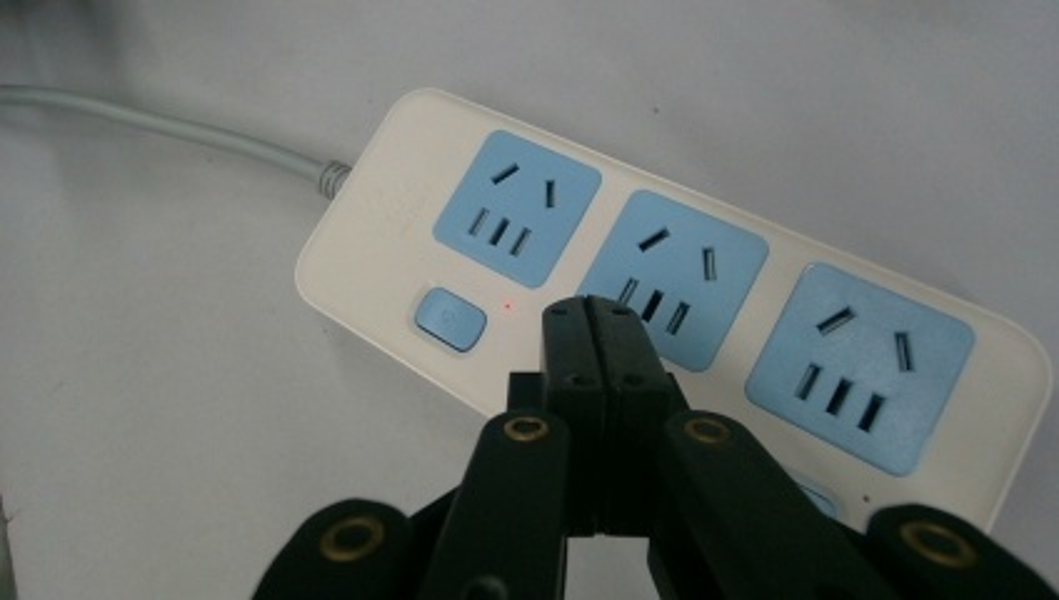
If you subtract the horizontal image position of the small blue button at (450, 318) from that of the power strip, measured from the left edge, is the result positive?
yes

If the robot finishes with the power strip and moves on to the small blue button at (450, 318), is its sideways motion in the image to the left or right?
left

